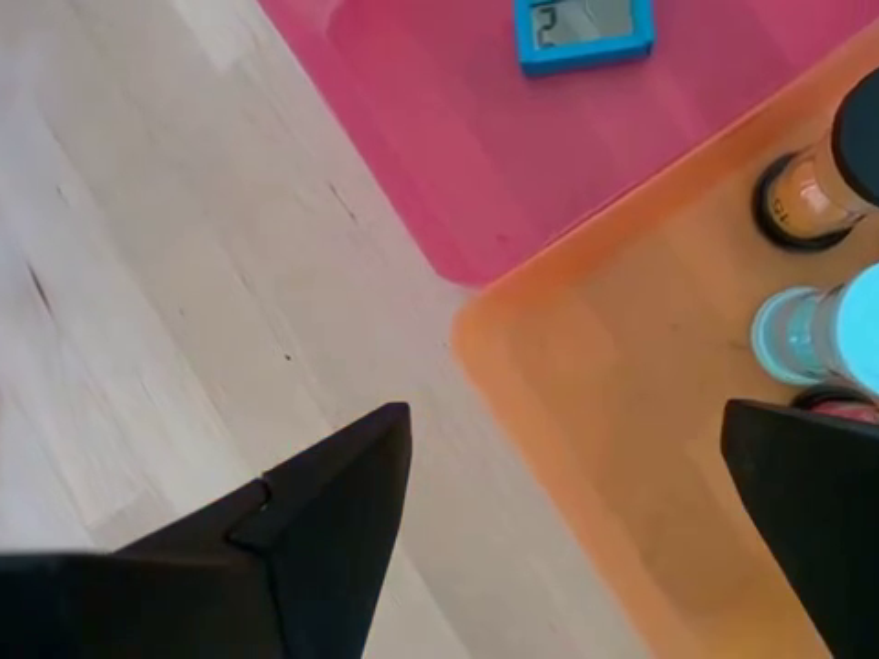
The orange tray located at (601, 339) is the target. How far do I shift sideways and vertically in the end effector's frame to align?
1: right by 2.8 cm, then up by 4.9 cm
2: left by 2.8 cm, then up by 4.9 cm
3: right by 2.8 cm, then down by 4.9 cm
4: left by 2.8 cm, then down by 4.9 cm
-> 3
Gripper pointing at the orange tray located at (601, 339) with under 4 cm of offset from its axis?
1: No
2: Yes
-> 1
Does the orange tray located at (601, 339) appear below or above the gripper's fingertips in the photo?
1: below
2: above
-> 2
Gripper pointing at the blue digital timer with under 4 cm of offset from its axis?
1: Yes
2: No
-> 2
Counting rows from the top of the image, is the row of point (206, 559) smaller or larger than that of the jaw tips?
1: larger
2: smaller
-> 1
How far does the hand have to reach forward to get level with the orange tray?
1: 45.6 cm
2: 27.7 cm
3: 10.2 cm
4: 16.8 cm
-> 4
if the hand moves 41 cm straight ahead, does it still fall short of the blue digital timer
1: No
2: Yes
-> 1
